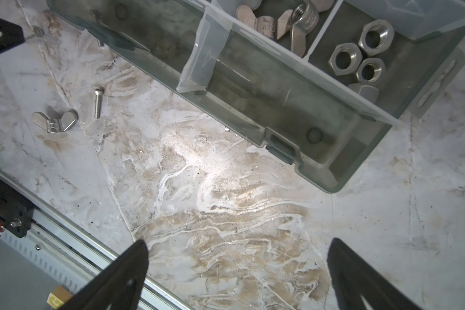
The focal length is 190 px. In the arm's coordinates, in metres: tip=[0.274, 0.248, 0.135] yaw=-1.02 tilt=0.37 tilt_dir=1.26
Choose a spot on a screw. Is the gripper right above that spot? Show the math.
Screw: pixel (98, 90)
Going straight down, the gripper lands at: (262, 170)
Error right in the picture ~ -0.203 m
Error up in the picture ~ 0.084 m
Picture right, in the arm's axes = (cos(yaw), sin(yaw)) = (cos(-1.02), sin(-1.02)) = (0.523, -0.852)
Picture up, in the arm's axes = (-sin(yaw), cos(yaw)) = (0.852, 0.523)
Move = error right * picture right + error up * picture up = -0.203 * (0.523, -0.852) + 0.084 * (0.852, 0.523) = (-0.035, 0.217) m
Goal = tip + move = (0.274, 0.248) + (-0.035, 0.217) = (0.239, 0.465) m
Length of the move = sqrt((-0.035)**2 + 0.217**2) = 0.220 m
Lined up (within 0.02 m)? 0.220 >= 0.02, so no
